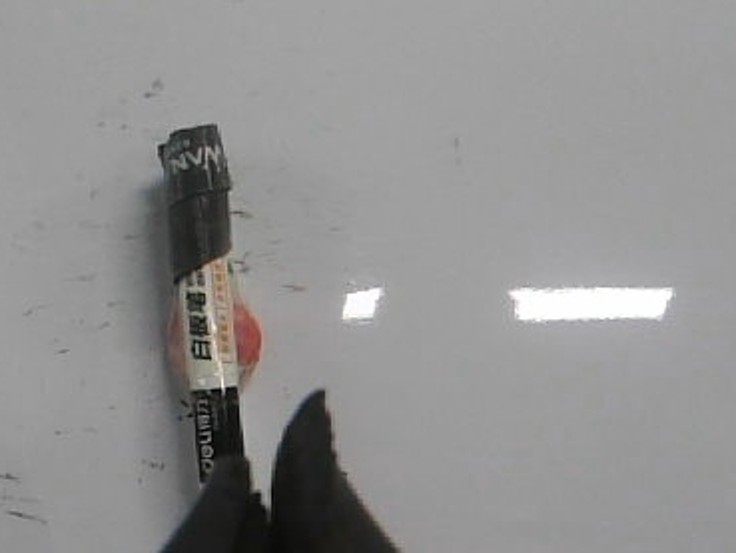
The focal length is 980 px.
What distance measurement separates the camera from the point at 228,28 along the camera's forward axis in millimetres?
335

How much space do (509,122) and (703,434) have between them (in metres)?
0.121

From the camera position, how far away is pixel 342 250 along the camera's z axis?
333 millimetres

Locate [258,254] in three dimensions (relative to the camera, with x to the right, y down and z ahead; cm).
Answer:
(-3.7, -0.8, 33.1)

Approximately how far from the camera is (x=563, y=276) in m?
0.336

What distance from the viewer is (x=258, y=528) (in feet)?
0.365

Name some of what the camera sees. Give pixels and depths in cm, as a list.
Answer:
- black marker [206,284]: 29.2 cm

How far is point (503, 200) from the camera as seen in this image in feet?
1.107

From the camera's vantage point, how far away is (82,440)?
1.057 ft

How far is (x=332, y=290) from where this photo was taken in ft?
1.089

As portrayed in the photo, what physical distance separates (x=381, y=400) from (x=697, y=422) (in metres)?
0.103

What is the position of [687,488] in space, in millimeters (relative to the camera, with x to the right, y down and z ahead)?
(104, 70, 332)

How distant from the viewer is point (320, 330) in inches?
13.04

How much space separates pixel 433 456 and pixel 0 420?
0.481ft

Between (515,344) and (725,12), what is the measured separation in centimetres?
13.2
